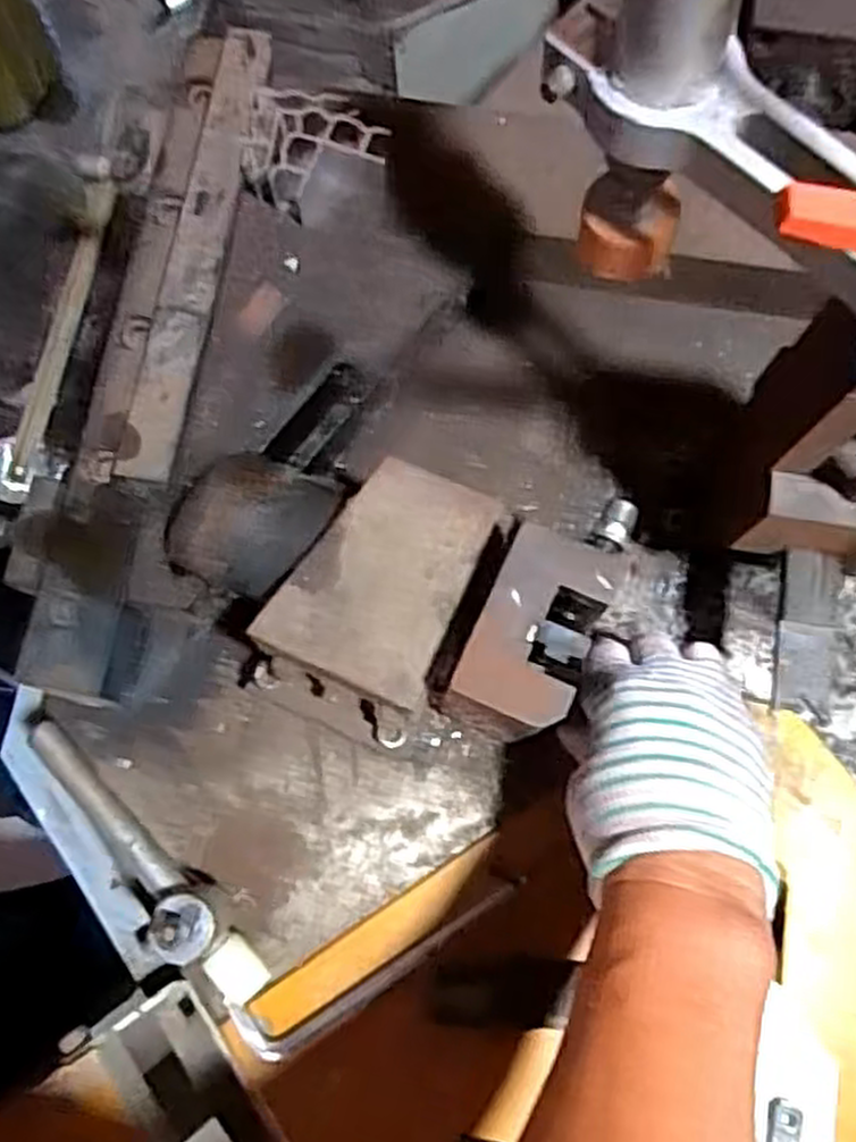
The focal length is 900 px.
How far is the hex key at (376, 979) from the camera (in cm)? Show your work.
Edges: (233, 1024), (514, 891)
Real size ~ 15.7 cm
Size in the image = sqrt((514 - 233)**2 + (1024 - 891)**2) = 311 px
Distance from the camera = focal length * real size / size in the image = 900 * 15.7 / 311 = 45.4 cm
